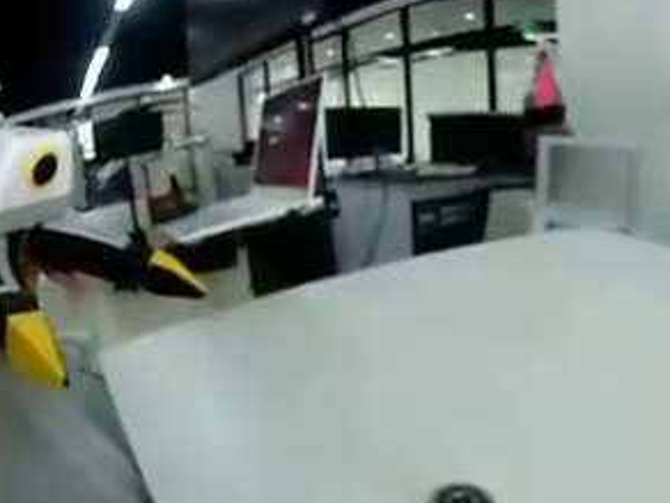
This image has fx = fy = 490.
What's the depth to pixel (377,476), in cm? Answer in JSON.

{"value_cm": 31}

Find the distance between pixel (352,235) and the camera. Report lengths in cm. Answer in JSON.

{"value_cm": 247}

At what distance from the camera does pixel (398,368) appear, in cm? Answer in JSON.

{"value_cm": 47}

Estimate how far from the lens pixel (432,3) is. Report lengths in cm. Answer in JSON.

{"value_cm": 372}

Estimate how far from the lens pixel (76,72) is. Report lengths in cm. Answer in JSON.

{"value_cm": 404}

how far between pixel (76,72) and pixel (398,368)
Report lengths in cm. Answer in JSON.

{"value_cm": 481}

